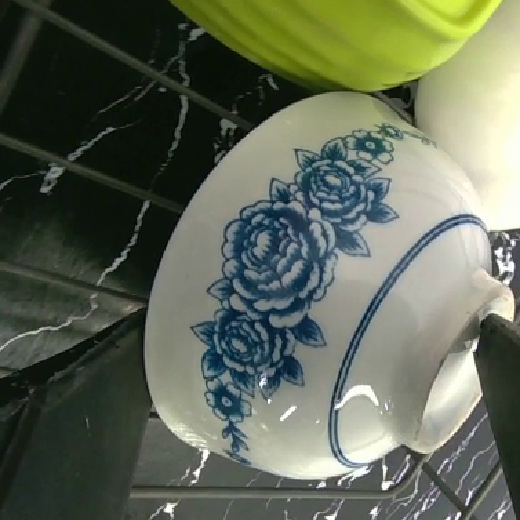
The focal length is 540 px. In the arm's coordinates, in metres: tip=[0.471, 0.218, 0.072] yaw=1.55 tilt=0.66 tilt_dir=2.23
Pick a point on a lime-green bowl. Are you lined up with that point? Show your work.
Lime-green bowl: at (359, 4)
Going straight down, the gripper lands at: (316, 325)
Offset right in the image ~ 0.005 m
Offset up in the image ~ 0.080 m
Image right, in the arm's axes = (cos(yaw), sin(yaw)) = (cos(1.55), sin(1.55)) = (0.021, 1.000)
Image up, in the arm's axes = (-sin(yaw), cos(yaw)) = (-1.000, 0.021)
Move = offset right * image right + offset up * image up = 0.005 * (0.021, 1.000) + 0.080 * (-1.000, 0.021) = (-0.080, 0.007) m
Goal = tip + move = (0.471, 0.218) + (-0.080, 0.007) = (0.391, 0.225) m
Distance to move = sqrt((-0.080)**2 + 0.007**2) = 0.080 m
Lined up (within 0.02 m)? 0.080 >= 0.02, so no
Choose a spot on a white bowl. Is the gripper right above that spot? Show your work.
White bowl: at (324, 290)
Going straight down, the gripper lands at: (316, 325)
Offset right in the image ~ -0.012 m
Offset up in the image ~ 0.027 m
Image right, in the arm's axes = (cos(yaw), sin(yaw)) = (cos(1.55), sin(1.55)) = (0.021, 1.000)
Image up, in the arm's axes = (-sin(yaw), cos(yaw)) = (-1.000, 0.021)
Move = offset right * image right + offset up * image up = -0.012 * (0.021, 1.000) + 0.027 * (-1.000, 0.021) = (-0.027, -0.011) m
Goal = tip + move = (0.471, 0.218) + (-0.027, -0.011) = (0.444, 0.207) m
Distance to move = sqrt((-0.027)**2 + (-0.011)**2) = 0.029 m
Lined up (within 0.02 m)? 0.029 >= 0.02, so no
